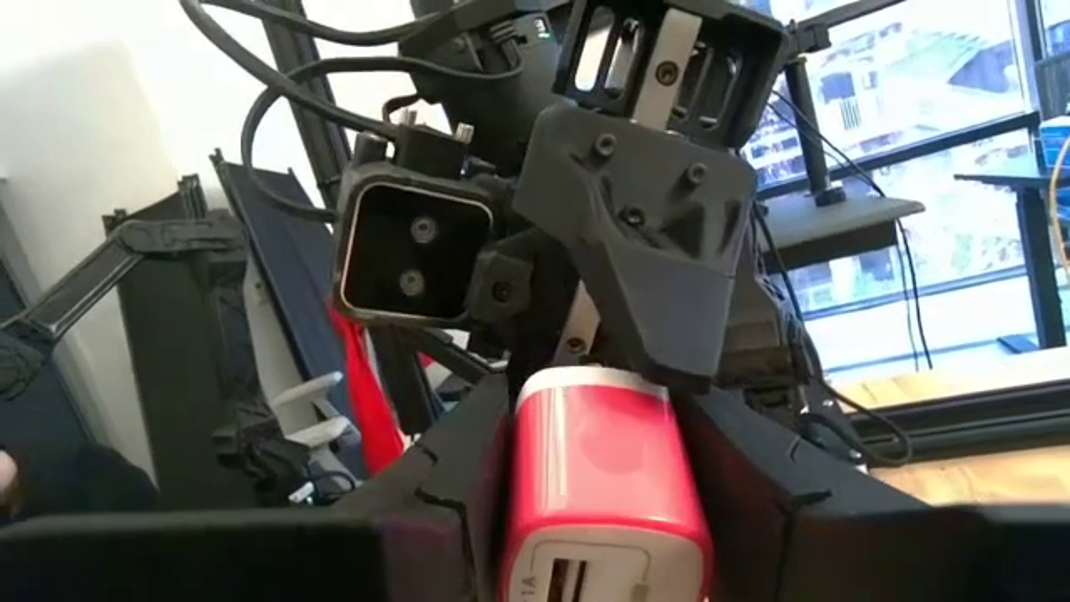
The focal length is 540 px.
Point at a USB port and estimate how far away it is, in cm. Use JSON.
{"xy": [570, 569], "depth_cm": 7.4}
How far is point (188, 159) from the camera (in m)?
2.37
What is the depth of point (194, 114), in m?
2.45
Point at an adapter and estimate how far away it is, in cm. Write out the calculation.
Position in the image: (607, 542)
Endpoints: (512, 484), (692, 484)
Size in pixels = 692 - 512 = 180 px
Physical size: about 2.6 cm
Depth = focal length * physical size / size in pixels = 540 * 2.6 / 180 = 7.8 cm
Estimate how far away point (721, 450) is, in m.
0.08
